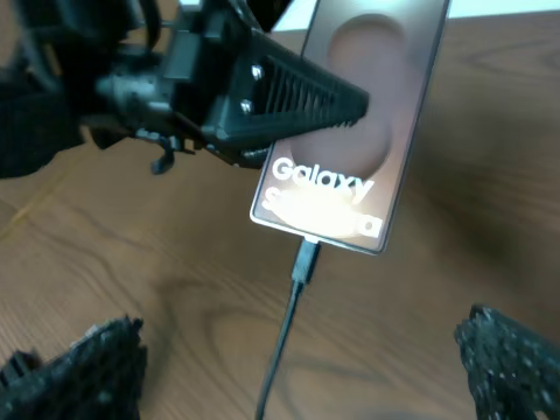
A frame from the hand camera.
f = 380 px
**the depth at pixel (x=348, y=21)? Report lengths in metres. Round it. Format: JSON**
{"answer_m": 0.23}

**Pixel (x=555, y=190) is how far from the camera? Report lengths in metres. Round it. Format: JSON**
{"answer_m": 0.35}

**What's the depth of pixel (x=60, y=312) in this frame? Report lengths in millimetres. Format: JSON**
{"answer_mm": 553}

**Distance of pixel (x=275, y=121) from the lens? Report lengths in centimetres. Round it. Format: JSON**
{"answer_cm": 21}

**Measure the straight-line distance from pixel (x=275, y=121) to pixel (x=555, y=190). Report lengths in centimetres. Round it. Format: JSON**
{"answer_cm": 30}

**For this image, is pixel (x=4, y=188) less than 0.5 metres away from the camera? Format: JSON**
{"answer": false}

